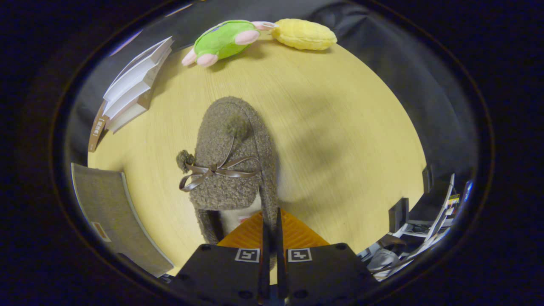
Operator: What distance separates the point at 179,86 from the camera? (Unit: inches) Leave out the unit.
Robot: 8.0
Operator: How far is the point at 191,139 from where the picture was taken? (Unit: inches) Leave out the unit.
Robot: 7.4
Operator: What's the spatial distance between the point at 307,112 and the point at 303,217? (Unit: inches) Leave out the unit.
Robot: 7.2
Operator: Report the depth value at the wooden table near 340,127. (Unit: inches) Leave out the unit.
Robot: 8.3
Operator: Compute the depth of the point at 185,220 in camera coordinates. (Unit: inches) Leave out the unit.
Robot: 6.4
